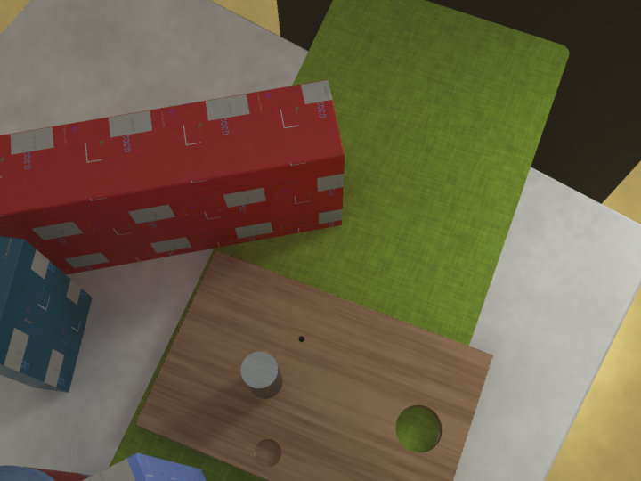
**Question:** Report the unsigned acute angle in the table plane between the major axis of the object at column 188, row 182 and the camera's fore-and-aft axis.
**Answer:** 81°

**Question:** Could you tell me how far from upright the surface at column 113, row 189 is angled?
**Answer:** 89°

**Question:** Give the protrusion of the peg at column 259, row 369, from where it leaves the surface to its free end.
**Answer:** 5 centimeters

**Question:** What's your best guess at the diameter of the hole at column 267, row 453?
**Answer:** 2 centimeters

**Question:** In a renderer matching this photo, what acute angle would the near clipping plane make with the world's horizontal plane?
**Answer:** 20°

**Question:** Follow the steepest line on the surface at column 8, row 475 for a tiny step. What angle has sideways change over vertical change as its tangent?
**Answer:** 32°

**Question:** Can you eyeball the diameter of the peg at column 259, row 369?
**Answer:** 2 centimeters

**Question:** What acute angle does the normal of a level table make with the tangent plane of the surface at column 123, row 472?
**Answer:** 90°

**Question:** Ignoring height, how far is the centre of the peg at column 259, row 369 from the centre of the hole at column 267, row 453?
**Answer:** 5 centimeters

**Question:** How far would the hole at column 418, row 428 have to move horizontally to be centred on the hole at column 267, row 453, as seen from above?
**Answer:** 10 centimeters

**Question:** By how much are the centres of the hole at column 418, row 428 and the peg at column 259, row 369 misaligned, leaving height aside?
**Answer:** 11 centimeters

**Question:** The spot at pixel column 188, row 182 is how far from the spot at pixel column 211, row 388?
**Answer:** 15 centimeters

